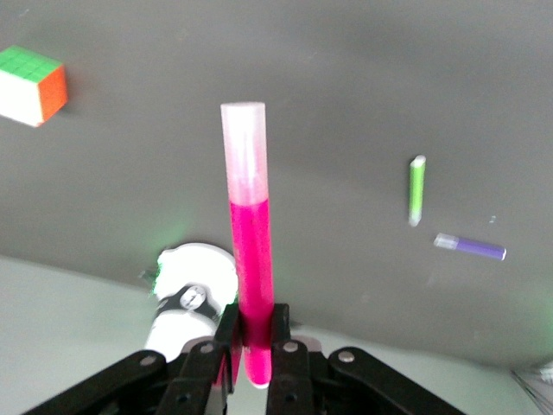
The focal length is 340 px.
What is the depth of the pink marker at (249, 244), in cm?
14.7
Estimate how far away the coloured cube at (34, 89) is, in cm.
43.6
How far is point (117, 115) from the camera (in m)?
0.487
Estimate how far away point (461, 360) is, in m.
0.952
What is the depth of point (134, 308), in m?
0.825
